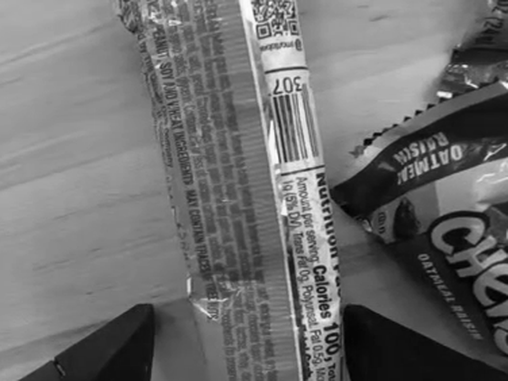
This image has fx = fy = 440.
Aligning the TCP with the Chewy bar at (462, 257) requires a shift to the right.
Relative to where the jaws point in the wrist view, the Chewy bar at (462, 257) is 1 inch up.
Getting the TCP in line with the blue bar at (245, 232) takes 0 inches to the left and 1 inch up.
